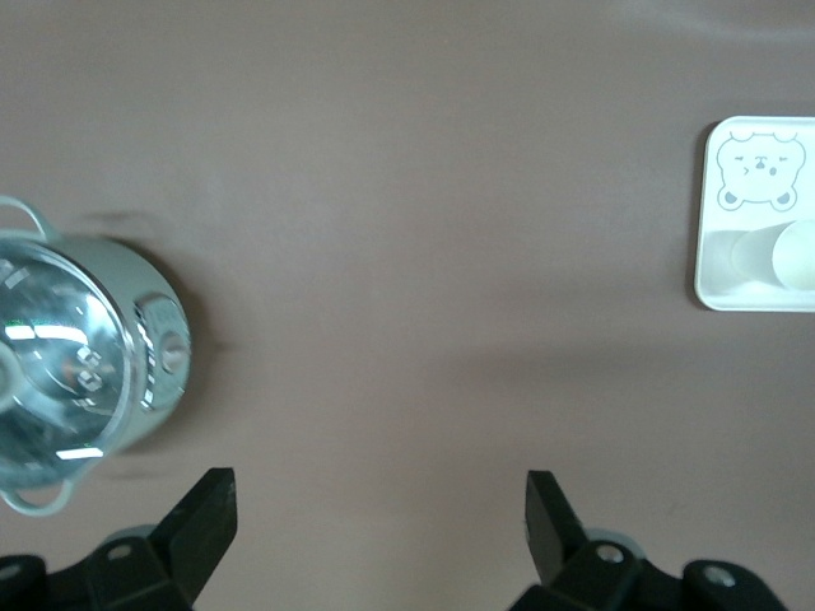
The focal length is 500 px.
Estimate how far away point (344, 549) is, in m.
0.622
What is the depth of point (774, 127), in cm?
56.3
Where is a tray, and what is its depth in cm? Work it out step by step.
Pixel: (750, 275)
Opposite edges: (754, 116), (754, 311)
Span in the image = 311 - 116 = 195 px
Actual span: about 22.5 cm
Depth = focal length * actual span / span in the image = 500 * 22.5 / 195 = 57.7 cm
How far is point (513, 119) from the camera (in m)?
0.564
